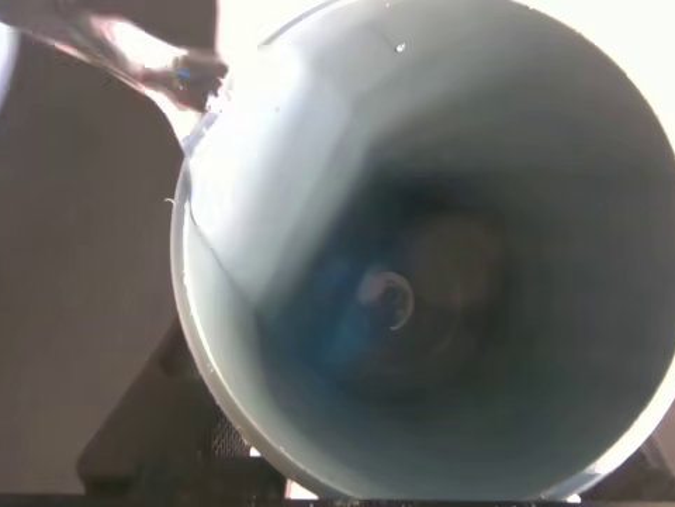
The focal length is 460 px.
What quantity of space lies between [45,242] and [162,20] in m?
0.144

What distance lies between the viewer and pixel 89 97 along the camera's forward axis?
10.04 inches

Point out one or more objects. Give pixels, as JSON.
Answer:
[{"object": "mint-teal tumbler", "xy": [440, 240]}]

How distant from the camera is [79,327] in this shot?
30.0 centimetres

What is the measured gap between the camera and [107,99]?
26.6 centimetres

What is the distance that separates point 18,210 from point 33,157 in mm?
28

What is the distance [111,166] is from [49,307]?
91mm

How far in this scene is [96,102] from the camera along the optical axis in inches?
10.26

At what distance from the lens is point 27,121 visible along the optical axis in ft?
0.752

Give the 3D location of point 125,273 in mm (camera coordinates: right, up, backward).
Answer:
(-143, -14, -319)

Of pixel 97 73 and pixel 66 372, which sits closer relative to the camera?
pixel 97 73

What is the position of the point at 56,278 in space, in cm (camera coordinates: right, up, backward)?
(-16.4, -1.5, -27.7)

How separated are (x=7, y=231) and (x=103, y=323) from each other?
0.095 m

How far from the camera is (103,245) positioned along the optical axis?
11.77 inches

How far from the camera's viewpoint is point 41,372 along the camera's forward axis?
0.943 feet

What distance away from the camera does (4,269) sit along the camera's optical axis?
24.5 centimetres

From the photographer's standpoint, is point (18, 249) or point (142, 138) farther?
point (142, 138)
